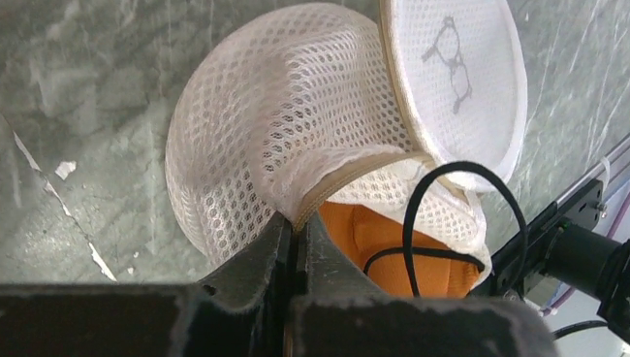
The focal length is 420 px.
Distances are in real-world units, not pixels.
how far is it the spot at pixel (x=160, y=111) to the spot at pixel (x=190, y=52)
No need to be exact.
30mm or so.
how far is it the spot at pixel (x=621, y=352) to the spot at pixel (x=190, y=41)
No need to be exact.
1017mm or so.
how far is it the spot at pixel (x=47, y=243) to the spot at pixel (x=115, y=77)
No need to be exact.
79mm or so.
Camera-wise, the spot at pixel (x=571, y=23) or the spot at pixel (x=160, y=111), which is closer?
The spot at pixel (x=160, y=111) is closer to the camera.
